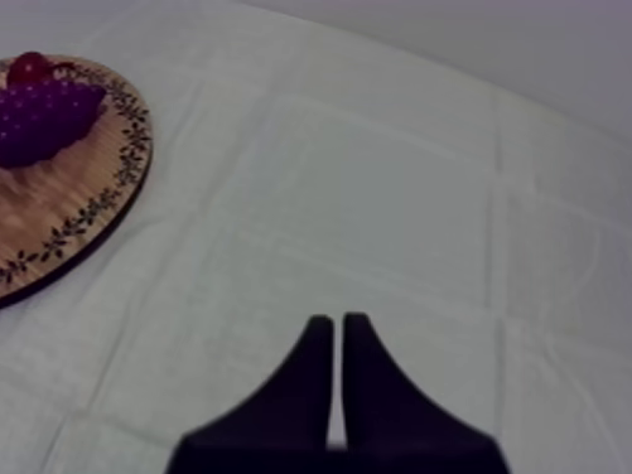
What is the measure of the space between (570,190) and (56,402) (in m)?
0.49

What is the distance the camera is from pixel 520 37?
557mm

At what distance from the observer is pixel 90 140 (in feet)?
1.21

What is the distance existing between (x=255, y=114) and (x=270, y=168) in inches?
3.00

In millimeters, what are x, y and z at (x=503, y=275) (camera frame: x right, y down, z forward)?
(147, 30, 365)

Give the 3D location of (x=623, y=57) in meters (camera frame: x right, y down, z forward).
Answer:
(0.405, -0.243, 0.527)

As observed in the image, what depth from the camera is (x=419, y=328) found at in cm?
31.9

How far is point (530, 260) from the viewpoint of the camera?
1.259 feet

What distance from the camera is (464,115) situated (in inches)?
20.31

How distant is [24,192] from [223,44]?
291 mm

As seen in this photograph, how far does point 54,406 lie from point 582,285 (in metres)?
0.40

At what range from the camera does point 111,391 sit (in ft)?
0.82

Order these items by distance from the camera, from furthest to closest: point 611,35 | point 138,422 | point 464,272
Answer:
point 611,35, point 464,272, point 138,422

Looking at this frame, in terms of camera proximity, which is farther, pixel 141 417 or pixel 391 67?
pixel 391 67

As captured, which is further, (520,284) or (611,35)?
(611,35)

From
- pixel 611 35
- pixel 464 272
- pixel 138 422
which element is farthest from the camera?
pixel 611 35

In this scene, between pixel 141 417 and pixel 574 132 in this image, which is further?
pixel 574 132

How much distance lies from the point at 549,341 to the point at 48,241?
36.5cm

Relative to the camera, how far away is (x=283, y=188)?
38.3 cm

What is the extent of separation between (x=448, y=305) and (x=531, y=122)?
32.7 centimetres

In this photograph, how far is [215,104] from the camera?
44.0 centimetres

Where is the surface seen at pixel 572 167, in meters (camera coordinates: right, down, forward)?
(0.290, -0.081, 0.500)

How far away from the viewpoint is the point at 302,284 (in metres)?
0.33
